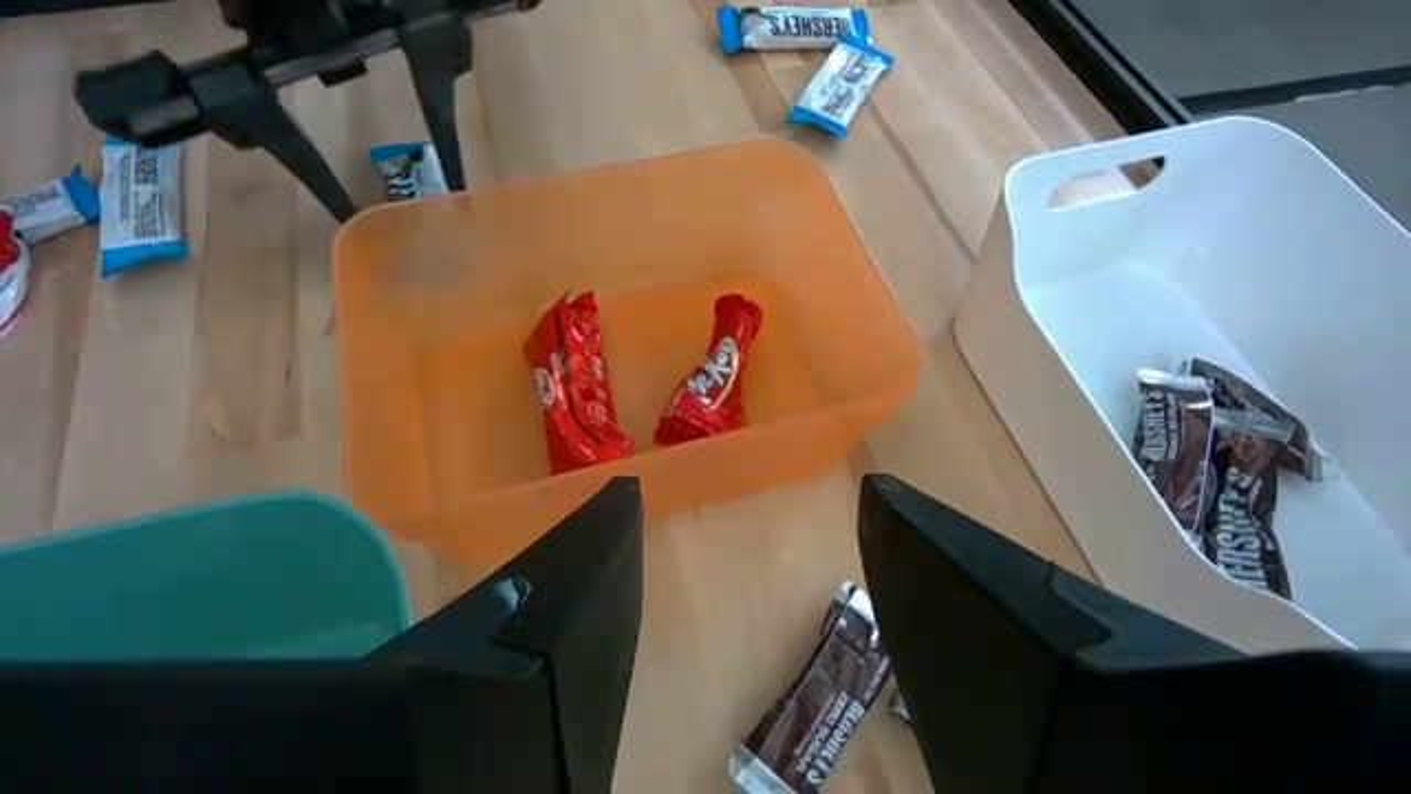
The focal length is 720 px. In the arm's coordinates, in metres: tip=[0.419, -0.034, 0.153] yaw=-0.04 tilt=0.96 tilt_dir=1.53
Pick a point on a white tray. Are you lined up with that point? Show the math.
White tray: pixel (1237, 265)
Spot straight below the gripper: (730, 712)
Offset right in the picture ≈ 0.227 m
Offset up in the picture ≈ 0.179 m
Picture right, in the arm's axes = (cos(yaw), sin(yaw)) = (cos(-0.04), sin(-0.04)) = (0.999, -0.040)
Picture up, in the arm's axes = (-sin(yaw), cos(yaw)) = (0.040, 0.999)
Move = offset right · picture right + offset up · picture up = 0.227 · (0.999, -0.040) + 0.179 · (0.040, 0.999) = (0.234, 0.170) m
Target = tip + move = (0.419, -0.034) + (0.234, 0.170) = (0.653, 0.136) m
Length of the move = √(0.234² + 0.170²) = 0.289 m
Lined up (within 0.02 m)? 0.289 ≥ 0.02, so no
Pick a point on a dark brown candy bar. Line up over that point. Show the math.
Dark brown candy bar: pixel (785, 757)
Spot straight below the gripper: (730, 712)
Offset right in the picture ≈ 0.017 m
Offset up in the picture ≈ -0.014 m
Picture right, in the arm's axes = (cos(yaw), sin(yaw)) = (cos(-0.04), sin(-0.04)) = (0.999, -0.040)
Picture up, in the arm's axes = (-sin(yaw), cos(yaw)) = (0.040, 0.999)
Move = offset right · picture right + offset up · picture up = 0.017 · (0.999, -0.040) + (-0.014) · (0.040, 0.999) = (0.016, -0.015) m
Target = tip + move = (0.419, -0.034) + (0.016, -0.015) = (0.435, -0.049) m
Length of the move = √(0.016² + (-0.015)²) = 0.022 m
Lined up before moving (within 0.02 m)? 0.022 ≥ 0.02, so no
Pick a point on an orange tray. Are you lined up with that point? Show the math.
Orange tray: pixel (673, 230)
Spot straight below the gripper: (730, 712)
Offset right in the picture ≈ -0.023 m
Offset up in the picture ≈ 0.184 m
Picture right, in the arm's axes = (cos(yaw), sin(yaw)) = (cos(-0.04), sin(-0.04)) = (0.999, -0.040)
Picture up, in the arm's axes = (-sin(yaw), cos(yaw)) = (0.040, 0.999)
Move = offset right · picture right + offset up · picture up = -0.023 · (0.999, -0.040) + 0.184 · (0.040, 0.999) = (-0.016, 0.185) m
Target = tip + move = (0.419, -0.034) + (-0.016, 0.185) = (0.403, 0.151) m
Length of the move = √((-0.016)² + 0.185²) = 0.186 m
Lined up (within 0.02 m)? 0.186 ≥ 0.02, so no
